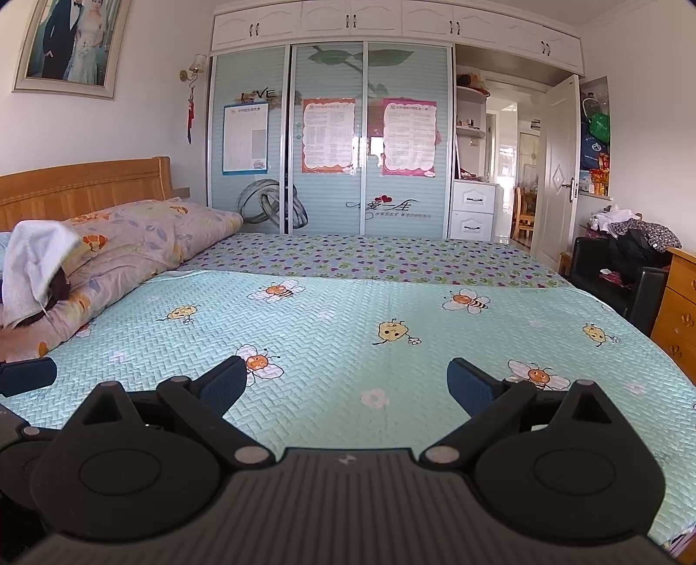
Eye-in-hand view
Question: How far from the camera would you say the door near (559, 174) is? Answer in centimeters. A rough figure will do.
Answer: 274 cm

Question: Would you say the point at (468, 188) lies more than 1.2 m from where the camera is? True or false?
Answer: true

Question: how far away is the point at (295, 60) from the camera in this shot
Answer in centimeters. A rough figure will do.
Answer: 226 cm

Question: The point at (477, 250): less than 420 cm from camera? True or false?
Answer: true

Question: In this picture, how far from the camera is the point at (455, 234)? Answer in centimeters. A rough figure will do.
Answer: 279 cm

